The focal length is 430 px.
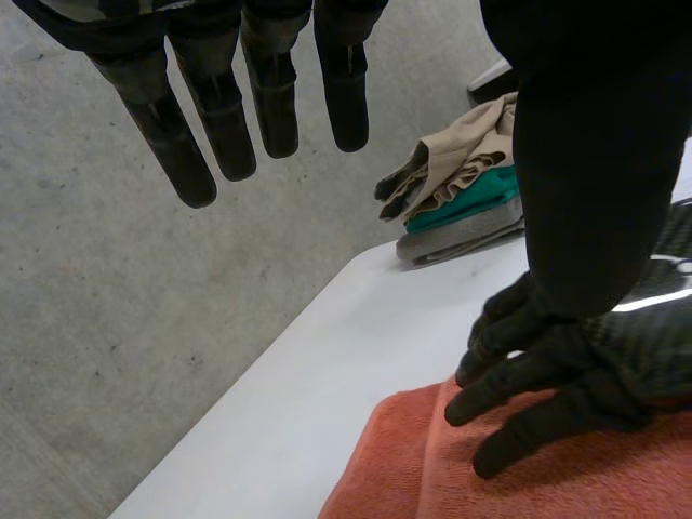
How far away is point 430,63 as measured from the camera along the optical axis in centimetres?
144.8

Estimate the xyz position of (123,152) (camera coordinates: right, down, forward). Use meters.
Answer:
(-0.351, -0.173, 0.663)

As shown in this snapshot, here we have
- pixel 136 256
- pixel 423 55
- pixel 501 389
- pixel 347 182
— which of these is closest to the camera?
pixel 501 389

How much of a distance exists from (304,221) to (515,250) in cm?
46.9

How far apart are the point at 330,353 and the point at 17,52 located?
23.90 inches

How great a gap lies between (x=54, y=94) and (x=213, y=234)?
0.992 ft

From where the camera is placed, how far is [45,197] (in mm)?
575

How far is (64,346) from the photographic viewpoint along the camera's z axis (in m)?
0.553

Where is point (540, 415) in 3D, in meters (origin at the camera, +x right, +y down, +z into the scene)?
(0.098, 0.078, 0.214)

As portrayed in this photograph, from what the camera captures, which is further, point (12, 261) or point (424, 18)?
point (424, 18)

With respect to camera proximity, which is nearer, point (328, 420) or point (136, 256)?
point (328, 420)

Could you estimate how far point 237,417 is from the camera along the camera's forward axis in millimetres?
579

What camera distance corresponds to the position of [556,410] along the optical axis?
20.9cm

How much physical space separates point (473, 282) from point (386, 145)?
2.360 ft

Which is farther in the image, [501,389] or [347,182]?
[347,182]

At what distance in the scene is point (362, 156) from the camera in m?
1.077

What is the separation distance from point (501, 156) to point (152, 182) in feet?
1.738

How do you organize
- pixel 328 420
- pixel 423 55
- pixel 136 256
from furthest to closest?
pixel 423 55 → pixel 136 256 → pixel 328 420

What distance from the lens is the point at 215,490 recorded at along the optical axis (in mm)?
449

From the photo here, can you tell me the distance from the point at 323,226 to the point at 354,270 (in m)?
0.131

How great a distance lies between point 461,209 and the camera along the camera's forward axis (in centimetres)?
58.7

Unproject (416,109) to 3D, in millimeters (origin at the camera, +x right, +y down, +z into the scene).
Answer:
(216, -476, 1312)

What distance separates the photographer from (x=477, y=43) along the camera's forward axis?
5.881 feet
